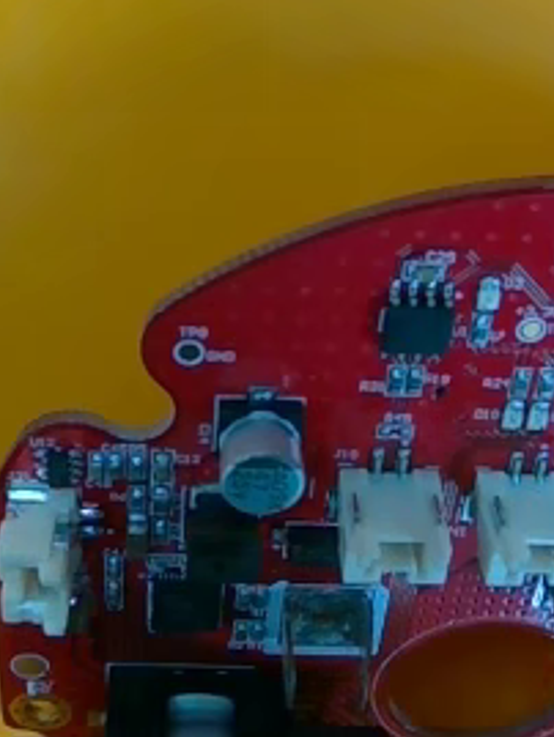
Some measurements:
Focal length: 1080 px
Operator: Along the viewing direction, how far away is the spot at pixel (308,193)?
[A] 9.7 cm
[B] 13.7 cm
Robot: A
Operator: What distance separates the spot at pixel (308,193) from the spot at pixel (319,116)?
Robot: 0.7 cm
Operator: How far from the camera would you say the spot at pixel (467,494) is?
[A] 9.1 cm
[B] 19.3 cm
[C] 4.3 cm
[D] 40.7 cm
Robot: A
Operator: What depth does the camera see the spot at pixel (319,116) at?
[A] 2.3 cm
[B] 9.4 cm
[C] 4.7 cm
[D] 1.1 cm
Robot: B
Operator: Where along the depth axis is the spot at pixel (272,198), counting from the camera?
[A] 5.3 cm
[B] 17.6 cm
[C] 9.7 cm
Robot: C
Operator: dist the spot at pixel (272,198) to the spot at pixel (467,494)?
[A] 1.1 cm
[B] 1.8 cm
[C] 0.6 cm
[D] 3.1 cm
Robot: D
